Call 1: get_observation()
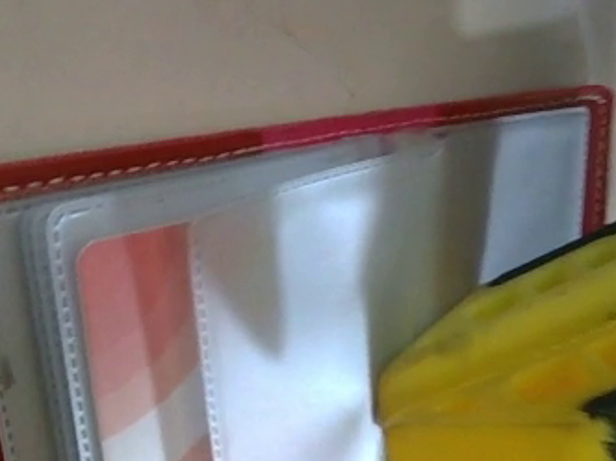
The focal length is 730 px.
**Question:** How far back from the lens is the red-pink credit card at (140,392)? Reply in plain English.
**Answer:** The estimated depth of the red-pink credit card at (140,392) from the camera is 108 mm.

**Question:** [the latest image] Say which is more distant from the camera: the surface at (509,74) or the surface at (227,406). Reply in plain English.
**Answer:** Given the surface at (509,74) and the surface at (227,406), the farther one from the lens is the surface at (509,74).

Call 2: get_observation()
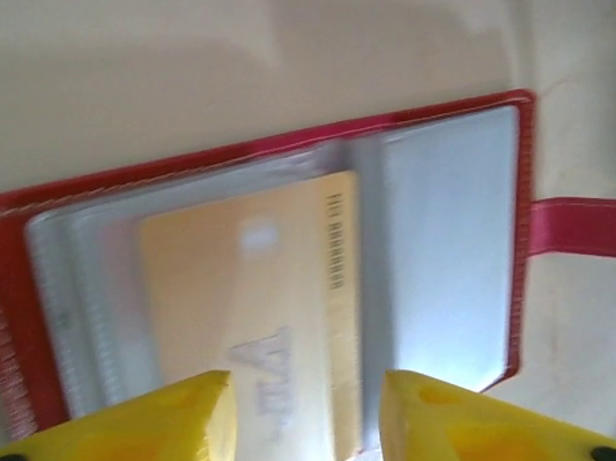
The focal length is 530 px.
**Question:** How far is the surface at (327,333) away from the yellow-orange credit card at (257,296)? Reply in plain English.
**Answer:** The segment joining the surface at (327,333) and the yellow-orange credit card at (257,296) has a length of 25 mm.

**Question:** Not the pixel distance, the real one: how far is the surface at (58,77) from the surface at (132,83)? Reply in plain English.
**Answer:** From the surface at (58,77) to the surface at (132,83) it is 13 mm.

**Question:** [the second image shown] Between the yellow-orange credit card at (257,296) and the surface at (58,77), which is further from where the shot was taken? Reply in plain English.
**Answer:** Of the surface at (58,77) and the yellow-orange credit card at (257,296), the more distant from the viewpoint is the yellow-orange credit card at (257,296).

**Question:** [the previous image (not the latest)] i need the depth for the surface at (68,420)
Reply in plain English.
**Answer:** The z-distance from the camera to the surface at (68,420) is 100 mm.

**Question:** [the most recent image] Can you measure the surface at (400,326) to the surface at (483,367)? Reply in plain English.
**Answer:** A straight line from the surface at (400,326) to the surface at (483,367) would be 48 mm long.

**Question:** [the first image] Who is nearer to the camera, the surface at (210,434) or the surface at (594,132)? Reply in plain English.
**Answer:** Of the surface at (210,434) and the surface at (594,132), the one in front from the camera's view is the surface at (210,434).

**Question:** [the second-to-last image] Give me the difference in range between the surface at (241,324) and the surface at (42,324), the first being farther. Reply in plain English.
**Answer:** The depth of the surface at (241,324) exceeds that of the surface at (42,324) by 22 mm.

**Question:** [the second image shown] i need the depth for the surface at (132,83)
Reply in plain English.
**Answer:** The camera sees the surface at (132,83) at a depth of 102 mm.

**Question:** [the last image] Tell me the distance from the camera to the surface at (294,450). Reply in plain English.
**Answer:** The camera is separated from the surface at (294,450) by 146 mm.

